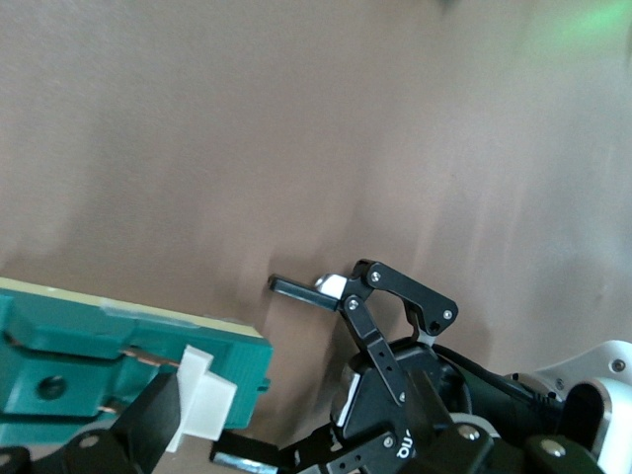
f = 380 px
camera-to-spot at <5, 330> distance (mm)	134
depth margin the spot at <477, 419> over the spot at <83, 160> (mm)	39
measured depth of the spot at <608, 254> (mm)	429
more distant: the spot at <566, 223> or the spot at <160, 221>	spot at <566, 223>
